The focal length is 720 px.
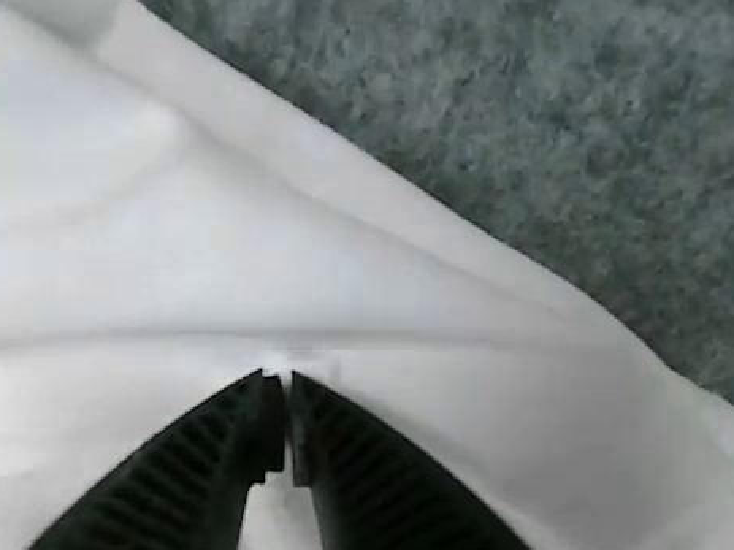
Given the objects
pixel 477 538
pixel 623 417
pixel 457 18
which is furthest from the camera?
pixel 623 417

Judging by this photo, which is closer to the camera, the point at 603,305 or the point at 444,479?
the point at 444,479

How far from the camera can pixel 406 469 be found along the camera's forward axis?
104 millimetres

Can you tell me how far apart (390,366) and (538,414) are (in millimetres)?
29

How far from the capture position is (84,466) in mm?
133

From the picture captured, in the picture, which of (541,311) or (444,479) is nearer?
(444,479)

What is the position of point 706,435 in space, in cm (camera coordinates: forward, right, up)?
(13.6, 6.2, -3.0)

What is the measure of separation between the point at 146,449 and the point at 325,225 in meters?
0.046

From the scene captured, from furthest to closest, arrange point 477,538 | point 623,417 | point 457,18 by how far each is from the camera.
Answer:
point 623,417
point 457,18
point 477,538

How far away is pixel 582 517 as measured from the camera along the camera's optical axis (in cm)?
13.8

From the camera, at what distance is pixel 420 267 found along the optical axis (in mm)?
124

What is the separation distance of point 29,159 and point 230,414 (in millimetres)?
53

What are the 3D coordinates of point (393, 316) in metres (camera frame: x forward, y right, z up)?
(0.126, 0.005, -0.007)

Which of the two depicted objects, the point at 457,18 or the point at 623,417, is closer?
the point at 457,18

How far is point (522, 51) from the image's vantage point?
0.115 m

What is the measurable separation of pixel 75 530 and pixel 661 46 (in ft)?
0.361

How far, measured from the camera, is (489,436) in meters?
0.133

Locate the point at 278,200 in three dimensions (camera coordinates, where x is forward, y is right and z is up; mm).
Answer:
(119, -15, 12)

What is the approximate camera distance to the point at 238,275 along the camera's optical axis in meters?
0.123

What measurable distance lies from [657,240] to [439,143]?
42 mm

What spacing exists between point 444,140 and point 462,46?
1.5 cm

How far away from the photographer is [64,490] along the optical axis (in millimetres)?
133

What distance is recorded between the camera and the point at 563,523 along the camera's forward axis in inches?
5.43
